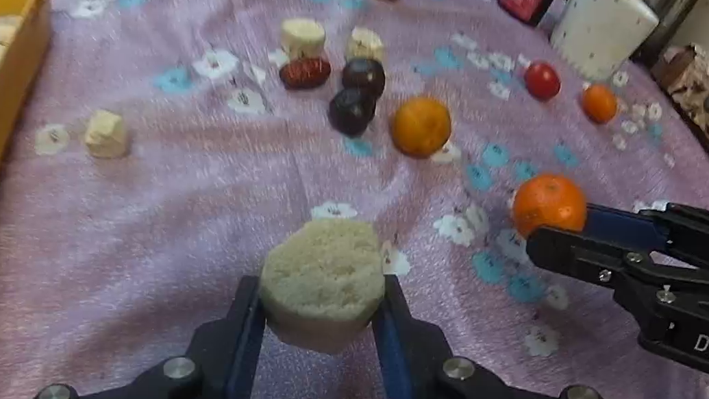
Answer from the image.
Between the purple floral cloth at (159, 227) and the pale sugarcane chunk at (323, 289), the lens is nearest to the pale sugarcane chunk.
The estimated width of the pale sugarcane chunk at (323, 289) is 3.1cm.
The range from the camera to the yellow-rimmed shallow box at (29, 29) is 17.3cm.
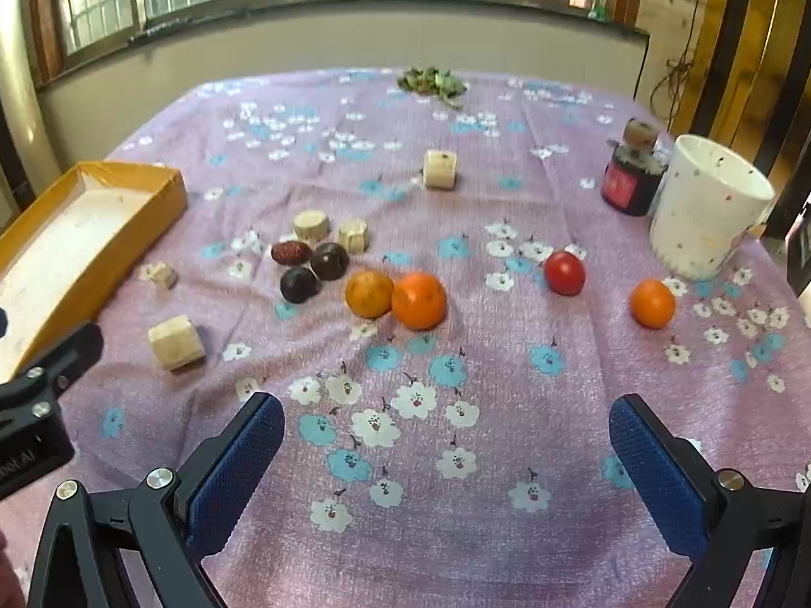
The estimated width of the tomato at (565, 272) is 3.2cm.
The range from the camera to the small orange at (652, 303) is 24.3cm.
